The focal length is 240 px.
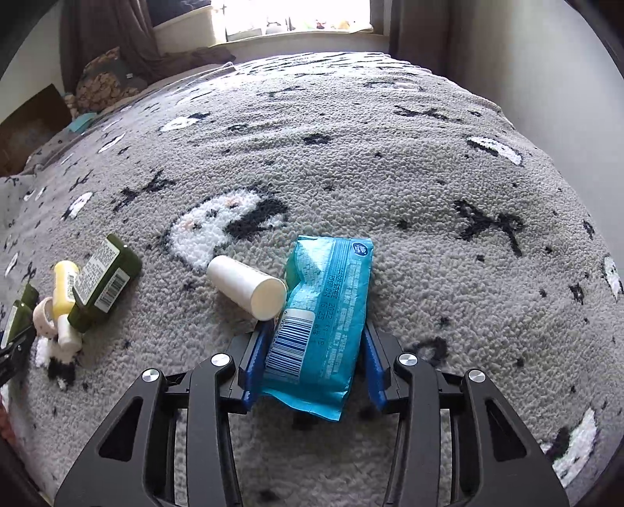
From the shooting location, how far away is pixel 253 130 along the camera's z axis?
0.871ft

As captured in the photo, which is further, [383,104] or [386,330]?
[383,104]

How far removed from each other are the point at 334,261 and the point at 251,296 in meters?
0.04

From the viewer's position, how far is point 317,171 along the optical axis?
0.20m

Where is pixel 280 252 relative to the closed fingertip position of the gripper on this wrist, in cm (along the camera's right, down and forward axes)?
(-2.1, -3.9, 2.2)

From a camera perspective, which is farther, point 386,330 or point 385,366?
point 386,330

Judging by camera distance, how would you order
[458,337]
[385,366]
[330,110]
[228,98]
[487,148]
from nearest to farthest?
[385,366], [458,337], [487,148], [330,110], [228,98]

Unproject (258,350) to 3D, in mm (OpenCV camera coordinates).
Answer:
(-21, 37, 88)

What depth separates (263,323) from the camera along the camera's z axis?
0.10 m

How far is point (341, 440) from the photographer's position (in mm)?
86

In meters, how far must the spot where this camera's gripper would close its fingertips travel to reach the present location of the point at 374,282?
0.04

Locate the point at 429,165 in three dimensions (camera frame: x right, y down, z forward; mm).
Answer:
(112, -86, 197)

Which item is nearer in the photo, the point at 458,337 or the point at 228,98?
the point at 458,337

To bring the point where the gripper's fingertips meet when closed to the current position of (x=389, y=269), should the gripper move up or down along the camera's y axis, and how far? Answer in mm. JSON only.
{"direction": "up", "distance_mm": 29}

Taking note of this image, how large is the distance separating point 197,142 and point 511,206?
0.37 metres

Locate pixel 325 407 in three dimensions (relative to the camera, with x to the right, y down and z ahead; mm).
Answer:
(6, 63, 86)

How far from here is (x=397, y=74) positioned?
1.325 feet

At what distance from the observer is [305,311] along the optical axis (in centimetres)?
10.4

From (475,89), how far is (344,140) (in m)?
1.46

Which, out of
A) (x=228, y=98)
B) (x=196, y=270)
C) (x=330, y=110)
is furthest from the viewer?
(x=228, y=98)

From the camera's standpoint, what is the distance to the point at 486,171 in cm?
19.3

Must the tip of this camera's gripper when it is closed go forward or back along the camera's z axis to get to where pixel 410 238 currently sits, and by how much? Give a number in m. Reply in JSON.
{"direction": "forward", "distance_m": 0.024}

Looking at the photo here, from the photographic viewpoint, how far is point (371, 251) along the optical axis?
0.12m

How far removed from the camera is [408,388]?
66 mm

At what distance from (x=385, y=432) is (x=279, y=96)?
1.432ft

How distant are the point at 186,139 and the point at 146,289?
0.24m

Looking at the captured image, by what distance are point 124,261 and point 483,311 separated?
243mm
